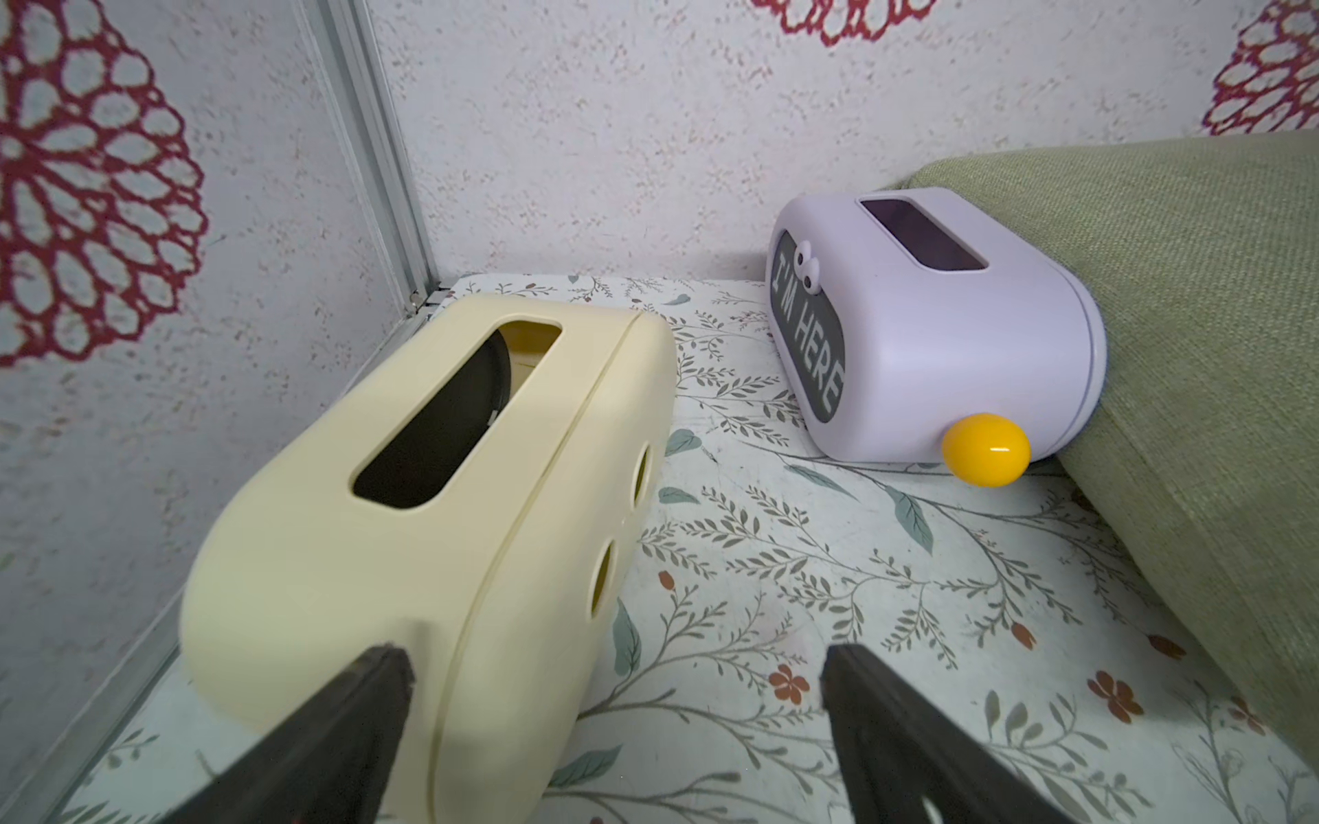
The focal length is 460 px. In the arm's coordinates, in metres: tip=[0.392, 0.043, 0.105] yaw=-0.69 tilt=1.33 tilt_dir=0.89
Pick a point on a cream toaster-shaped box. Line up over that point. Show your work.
Cream toaster-shaped box: pixel (437, 527)
Spot straight below the gripper: (632, 794)
Offset right in the picture ≈ -0.047 m
Offset up in the picture ≈ 0.031 m
Picture right, in the arm's axes = (cos(yaw), sin(yaw)) = (cos(-0.69), sin(-0.69)) = (0.771, -0.637)
Picture up, in the arm's axes = (-sin(yaw), cos(yaw)) = (0.637, 0.771)
Move = offset right × picture right + offset up × picture up = -0.047 × (0.771, -0.637) + 0.031 × (0.637, 0.771) = (-0.016, 0.054) m
New position = tip + move = (0.392, 0.043) + (-0.016, 0.054) = (0.376, 0.097) m
Length of the move = √((-0.016)² + 0.054²) = 0.056 m
Lined up before moving (within 0.02 m)? 0.056 ≥ 0.02, so no
